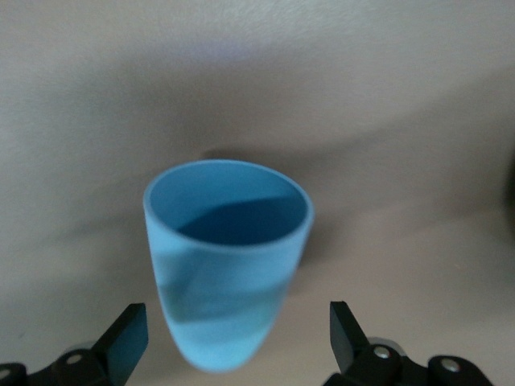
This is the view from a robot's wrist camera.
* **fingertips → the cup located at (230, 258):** 2.2 in
